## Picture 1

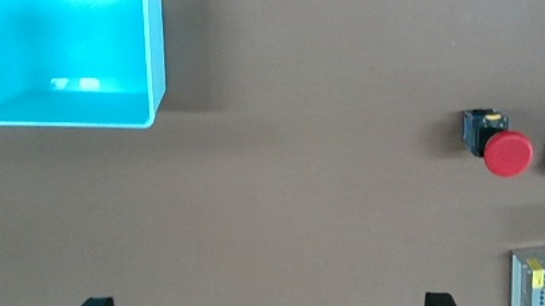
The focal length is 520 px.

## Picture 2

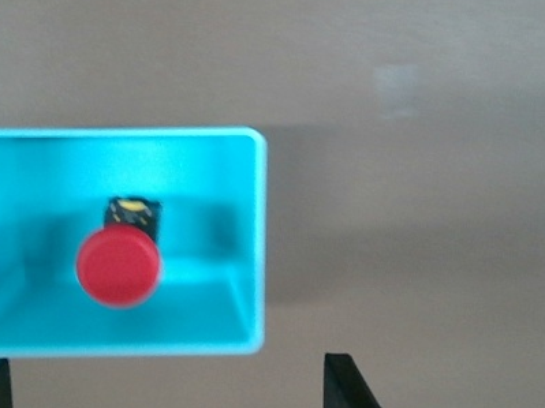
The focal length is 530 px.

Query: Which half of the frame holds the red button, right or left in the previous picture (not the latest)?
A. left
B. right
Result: B. right
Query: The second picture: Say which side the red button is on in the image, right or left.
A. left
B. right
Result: A. left
